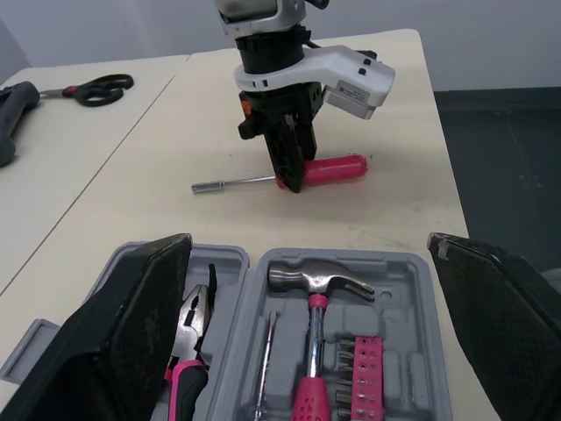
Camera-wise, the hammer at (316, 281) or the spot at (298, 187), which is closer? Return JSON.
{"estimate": "hammer at (316, 281)"}
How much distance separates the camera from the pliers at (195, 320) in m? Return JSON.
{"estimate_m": 0.234}
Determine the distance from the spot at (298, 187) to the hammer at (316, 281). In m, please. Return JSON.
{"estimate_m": 0.107}
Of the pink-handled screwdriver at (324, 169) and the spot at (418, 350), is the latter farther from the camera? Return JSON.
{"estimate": false}
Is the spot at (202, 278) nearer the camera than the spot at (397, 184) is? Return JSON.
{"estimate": true}
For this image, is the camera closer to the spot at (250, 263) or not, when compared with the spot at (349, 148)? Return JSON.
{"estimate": true}
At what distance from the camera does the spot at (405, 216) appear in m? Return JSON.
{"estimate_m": 0.290}
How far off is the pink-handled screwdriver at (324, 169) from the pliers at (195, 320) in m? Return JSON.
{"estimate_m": 0.172}
